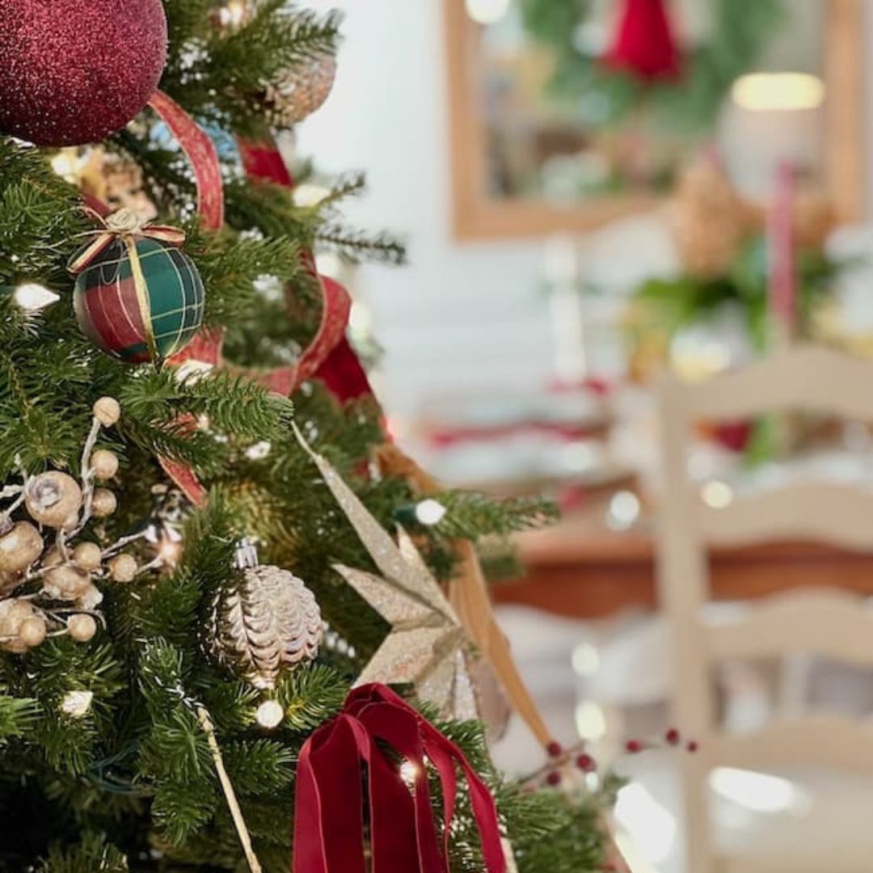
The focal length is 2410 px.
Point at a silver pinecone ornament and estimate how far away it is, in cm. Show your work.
Position in the image: (264, 622)
Endpoints: (249, 545), (266, 688)
Size in the image = sqrt((266 - 249)**2 + (688 - 545)**2) = 144 px
Physical size ~ 7.7 cm
Distance from the camera = focal length * physical size / size in the image = 2410 * 7.7 / 144 = 128.9 cm
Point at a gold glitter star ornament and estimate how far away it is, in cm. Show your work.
Position in the image: (407, 612)
Endpoints: (295, 428), (460, 717)
Size in the image = sqrt((460 - 295)**2 + (717 - 428)**2) = 333 px
Physical size ~ 19.7 cm
Distance from the camera = focal length * physical size / size in the image = 2410 * 19.7 / 333 = 142.6 cm
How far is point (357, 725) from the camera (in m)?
1.27
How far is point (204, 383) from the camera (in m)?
1.27
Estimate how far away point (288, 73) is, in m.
1.53
